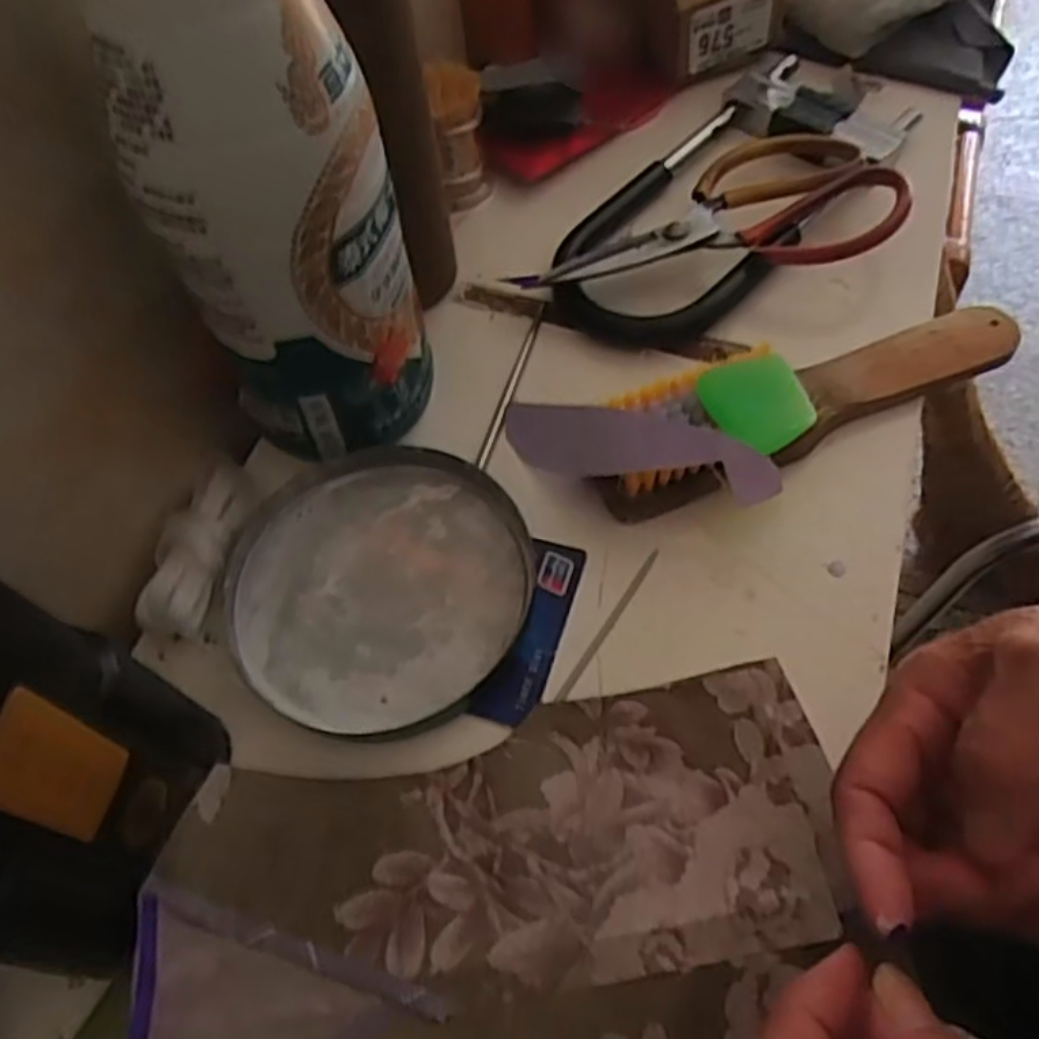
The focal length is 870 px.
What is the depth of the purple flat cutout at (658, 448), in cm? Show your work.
Edge pixels: (504, 428), (777, 466)
True size ≈ 12.1 cm
Apparent size = √((777 - 504)² + (466 - 428)²) = 276 px
Depth = focal length · true size / apparent size = 870 · 12.1 / 276 = 38.1 cm
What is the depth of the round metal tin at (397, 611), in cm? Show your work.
Edge pixels: (222, 592), (532, 592)
True size ≈ 13.2 cm
Apparent size = 532 - 222 = 310 px
Depth = focal length · true size / apparent size = 870 · 13.2 / 310 = 37.0 cm
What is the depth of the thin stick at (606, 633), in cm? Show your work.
Edge pixels: (657, 551), (557, 703)
True size ≈ 7.7 cm
Apparent size = √((657 - 557)² + (703 - 551)²) = 182 px
Depth = focal length · true size / apparent size = 870 · 7.7 / 182 = 36.8 cm
